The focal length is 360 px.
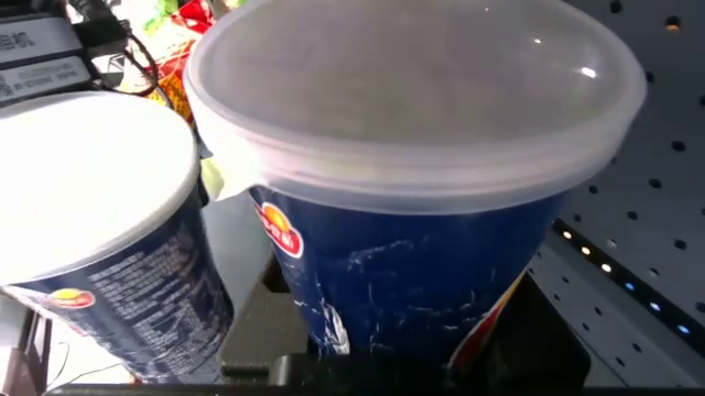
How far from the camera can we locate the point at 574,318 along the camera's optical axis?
253 mm

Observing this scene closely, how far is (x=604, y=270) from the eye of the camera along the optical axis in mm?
221

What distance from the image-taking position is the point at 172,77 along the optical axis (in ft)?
1.432

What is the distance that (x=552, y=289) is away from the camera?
0.265 meters

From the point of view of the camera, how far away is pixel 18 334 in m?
0.404

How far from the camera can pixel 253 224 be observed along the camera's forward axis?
345mm

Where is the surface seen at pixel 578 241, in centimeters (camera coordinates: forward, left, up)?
(23.1, -14.8, -2.9)

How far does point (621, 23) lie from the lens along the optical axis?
15.8cm

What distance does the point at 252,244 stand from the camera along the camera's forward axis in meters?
0.327

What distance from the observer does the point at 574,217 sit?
0.751ft
